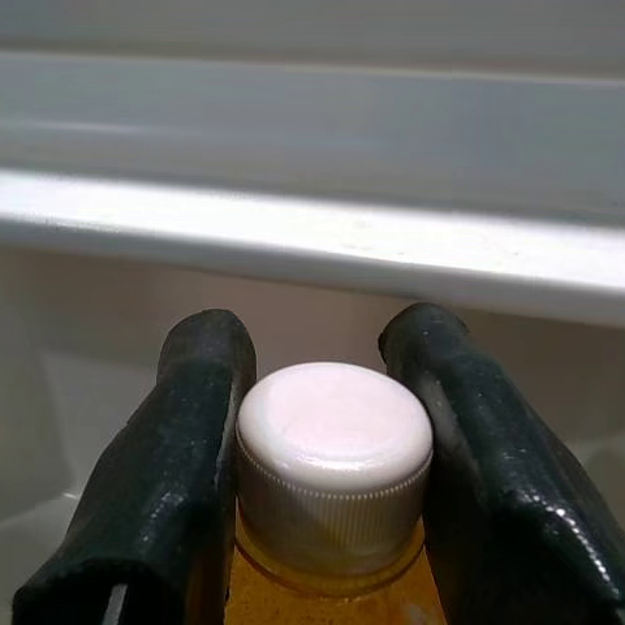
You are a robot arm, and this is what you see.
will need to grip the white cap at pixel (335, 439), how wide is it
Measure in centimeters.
2.4cm
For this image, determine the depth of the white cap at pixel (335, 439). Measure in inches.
2.6in
